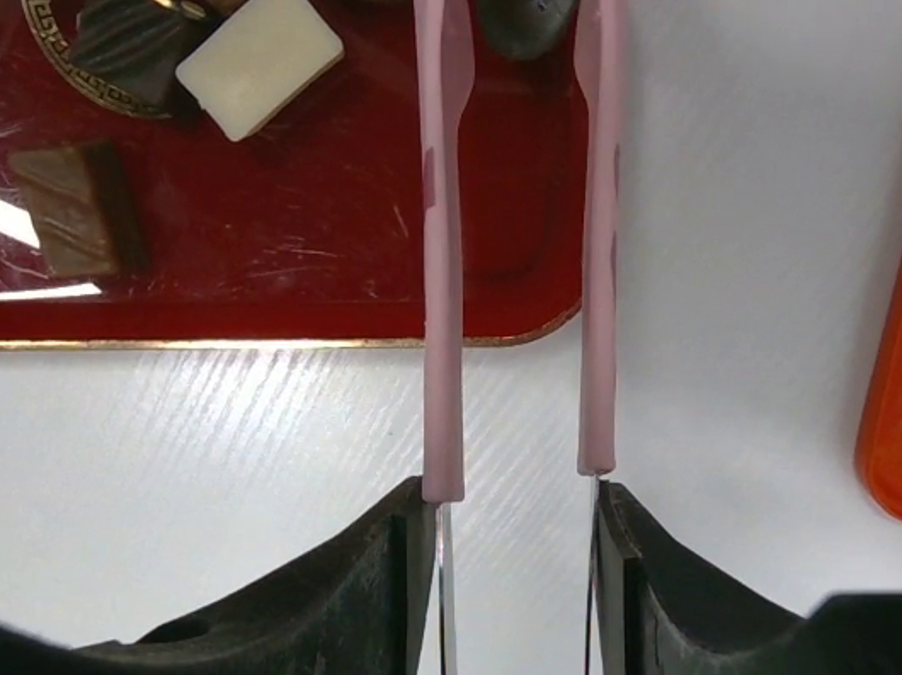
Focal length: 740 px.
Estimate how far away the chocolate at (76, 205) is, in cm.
17.8
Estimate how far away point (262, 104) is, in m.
0.181
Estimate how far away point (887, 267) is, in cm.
22.5
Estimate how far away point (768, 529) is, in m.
0.255
